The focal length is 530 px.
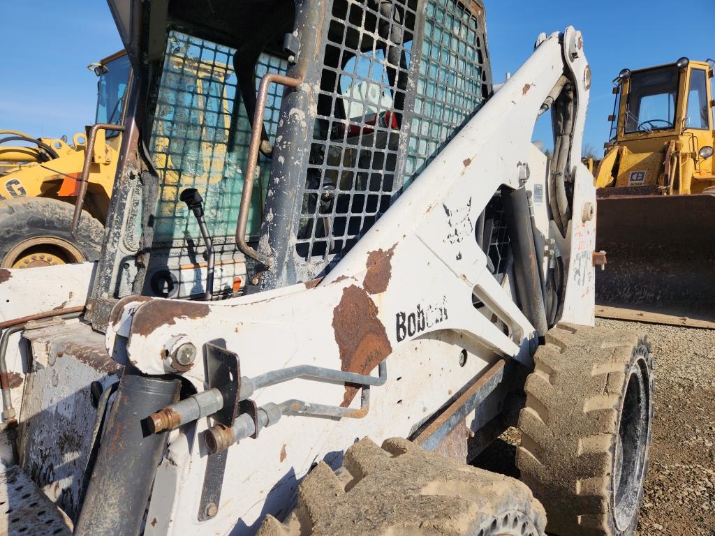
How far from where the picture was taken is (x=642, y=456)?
2.48 metres

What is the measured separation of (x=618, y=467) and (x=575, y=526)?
0.58m

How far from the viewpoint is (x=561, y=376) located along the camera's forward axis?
79.9 inches

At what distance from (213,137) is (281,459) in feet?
5.86

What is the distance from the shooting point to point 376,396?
1692 millimetres

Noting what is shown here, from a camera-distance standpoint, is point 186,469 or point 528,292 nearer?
point 186,469

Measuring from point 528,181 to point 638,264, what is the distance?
5474mm

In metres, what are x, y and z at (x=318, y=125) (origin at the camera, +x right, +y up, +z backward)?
(-0.20, 0.73, -2.74)

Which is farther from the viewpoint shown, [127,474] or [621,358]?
[621,358]

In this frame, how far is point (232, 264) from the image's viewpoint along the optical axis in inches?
111

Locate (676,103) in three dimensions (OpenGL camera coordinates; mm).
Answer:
(5107, 2635, -8555)

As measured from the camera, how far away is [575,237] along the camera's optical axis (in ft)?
9.27

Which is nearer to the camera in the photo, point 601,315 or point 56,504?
point 56,504

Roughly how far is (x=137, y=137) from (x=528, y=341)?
1.97 metres

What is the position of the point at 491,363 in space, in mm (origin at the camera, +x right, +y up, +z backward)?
(587, -422, -2346)

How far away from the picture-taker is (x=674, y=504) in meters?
2.53

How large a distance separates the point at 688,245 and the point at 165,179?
6608 mm

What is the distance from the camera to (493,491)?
1.22m

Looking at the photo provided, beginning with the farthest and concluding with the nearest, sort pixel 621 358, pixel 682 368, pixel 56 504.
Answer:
1. pixel 682 368
2. pixel 621 358
3. pixel 56 504

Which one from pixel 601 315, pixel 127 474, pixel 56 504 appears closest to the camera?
pixel 127 474

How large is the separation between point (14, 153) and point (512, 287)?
6.44 m

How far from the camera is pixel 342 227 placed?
2.10 metres

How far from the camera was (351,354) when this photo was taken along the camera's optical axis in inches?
55.5
